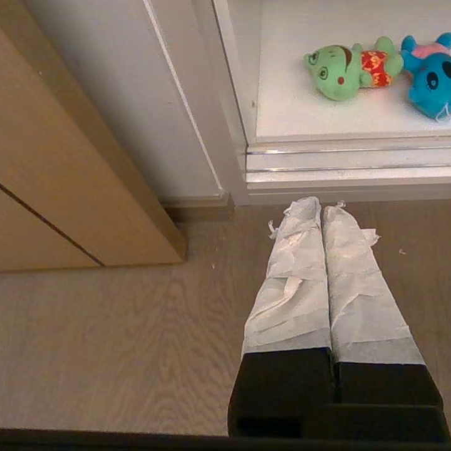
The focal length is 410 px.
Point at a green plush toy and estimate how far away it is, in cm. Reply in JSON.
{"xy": [341, 74], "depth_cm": 77.3}
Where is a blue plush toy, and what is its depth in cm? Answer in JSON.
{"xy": [441, 91], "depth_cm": 74.5}
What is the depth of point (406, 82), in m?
0.854
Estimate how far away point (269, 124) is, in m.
0.839
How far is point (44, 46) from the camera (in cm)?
37.4
